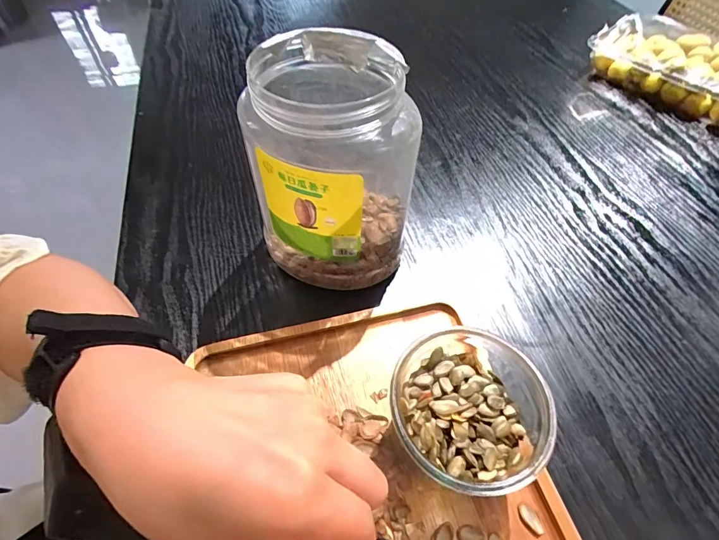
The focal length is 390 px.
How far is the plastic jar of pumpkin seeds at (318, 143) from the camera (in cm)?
27.8
